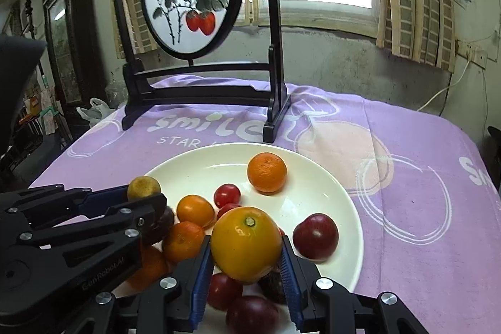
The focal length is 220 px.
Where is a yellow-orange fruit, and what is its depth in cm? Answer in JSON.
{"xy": [245, 245], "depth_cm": 9.5}
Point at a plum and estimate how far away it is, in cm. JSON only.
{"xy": [315, 237], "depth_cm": 17.4}
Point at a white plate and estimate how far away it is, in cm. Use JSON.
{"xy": [349, 228], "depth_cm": 18.9}
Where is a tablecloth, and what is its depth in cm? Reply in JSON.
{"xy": [425, 264], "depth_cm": 16.4}
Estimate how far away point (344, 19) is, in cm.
64.8
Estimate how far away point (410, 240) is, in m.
0.187
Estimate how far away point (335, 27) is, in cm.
68.0
